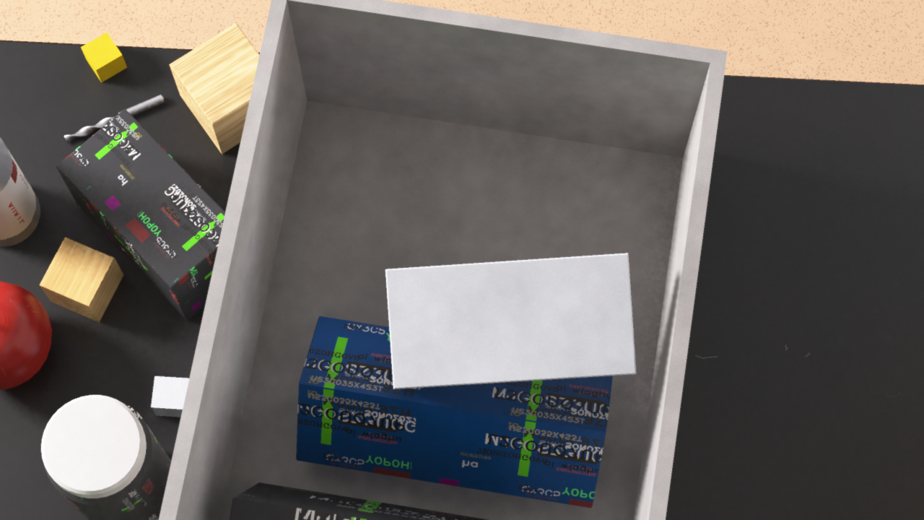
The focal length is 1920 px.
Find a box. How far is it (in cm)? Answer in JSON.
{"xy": [447, 422], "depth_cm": 125.4}
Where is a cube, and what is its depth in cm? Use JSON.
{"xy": [219, 84], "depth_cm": 136.5}
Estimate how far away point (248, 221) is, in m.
1.247
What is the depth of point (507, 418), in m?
1.244
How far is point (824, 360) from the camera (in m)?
1.358
